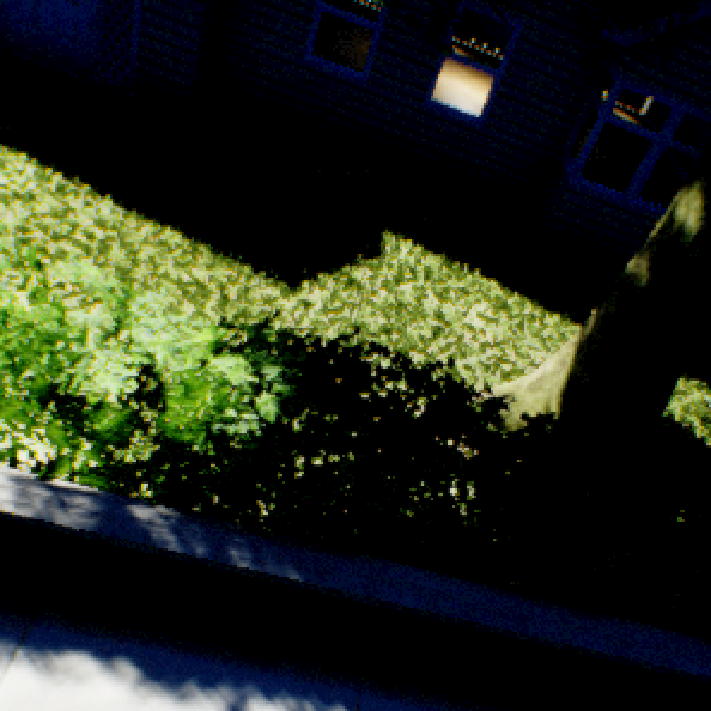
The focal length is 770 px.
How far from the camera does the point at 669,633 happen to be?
5.40m

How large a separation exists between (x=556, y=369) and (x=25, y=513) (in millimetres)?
5009

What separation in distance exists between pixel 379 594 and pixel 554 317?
6.68 metres

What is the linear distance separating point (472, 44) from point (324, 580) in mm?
20198

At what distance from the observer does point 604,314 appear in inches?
278

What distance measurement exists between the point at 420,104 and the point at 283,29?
7.75ft

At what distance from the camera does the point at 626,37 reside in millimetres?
10942

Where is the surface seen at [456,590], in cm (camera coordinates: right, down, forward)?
(70, 164, 509)

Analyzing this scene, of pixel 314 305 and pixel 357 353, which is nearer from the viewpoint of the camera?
pixel 357 353

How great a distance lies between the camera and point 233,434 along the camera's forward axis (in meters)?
4.71

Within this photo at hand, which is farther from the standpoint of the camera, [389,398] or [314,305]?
[314,305]

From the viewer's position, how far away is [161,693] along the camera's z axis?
4666mm

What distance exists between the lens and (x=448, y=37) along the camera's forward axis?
1267cm

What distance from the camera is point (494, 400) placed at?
216 inches

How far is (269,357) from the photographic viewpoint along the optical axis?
4.79 meters

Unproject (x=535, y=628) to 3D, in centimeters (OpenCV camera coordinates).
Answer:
(127, 192, 507)

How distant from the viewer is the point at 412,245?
36.7 feet

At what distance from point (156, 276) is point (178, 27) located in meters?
4.89

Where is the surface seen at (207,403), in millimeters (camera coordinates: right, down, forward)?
(-881, 318, 4683)

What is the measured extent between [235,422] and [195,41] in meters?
8.72
